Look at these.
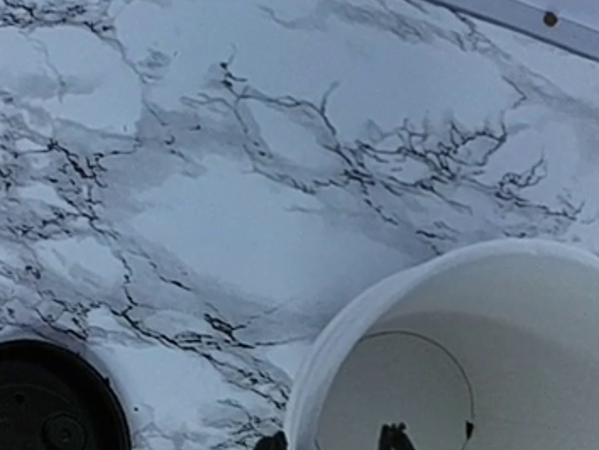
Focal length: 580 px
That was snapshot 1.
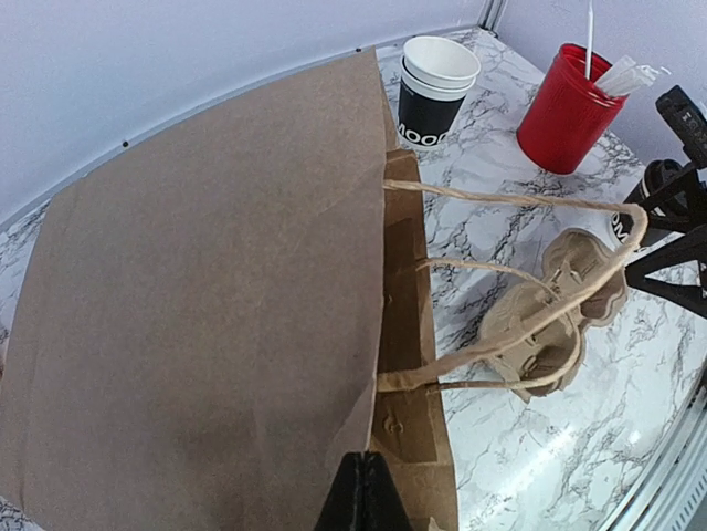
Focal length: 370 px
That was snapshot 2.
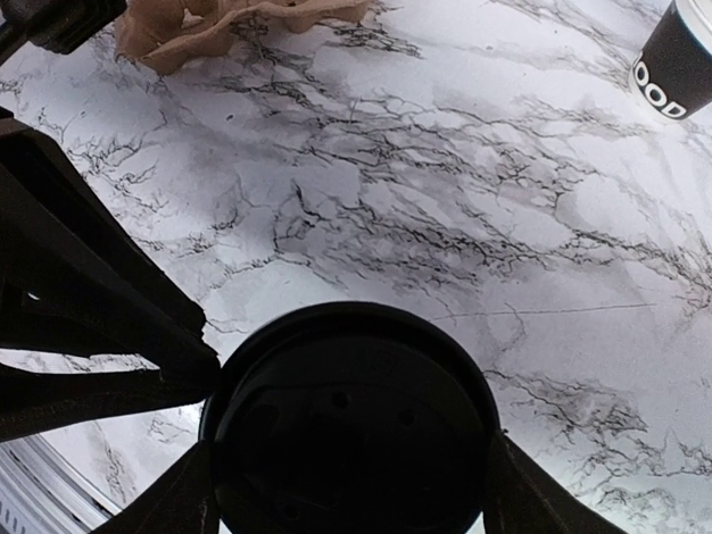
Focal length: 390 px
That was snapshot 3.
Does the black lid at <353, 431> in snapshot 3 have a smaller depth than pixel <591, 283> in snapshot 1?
yep
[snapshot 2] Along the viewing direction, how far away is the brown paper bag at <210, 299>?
12.5 centimetres
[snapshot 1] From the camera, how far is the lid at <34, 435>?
21.4 centimetres
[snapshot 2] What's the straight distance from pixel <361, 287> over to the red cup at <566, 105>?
42.0 centimetres
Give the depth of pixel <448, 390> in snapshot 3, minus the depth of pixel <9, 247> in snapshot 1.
-15.3 centimetres
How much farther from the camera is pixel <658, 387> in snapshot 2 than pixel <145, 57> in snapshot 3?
12.0 centimetres
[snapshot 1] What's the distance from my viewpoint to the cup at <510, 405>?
16.8 centimetres
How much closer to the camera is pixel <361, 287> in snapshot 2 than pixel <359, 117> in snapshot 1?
16.9 centimetres
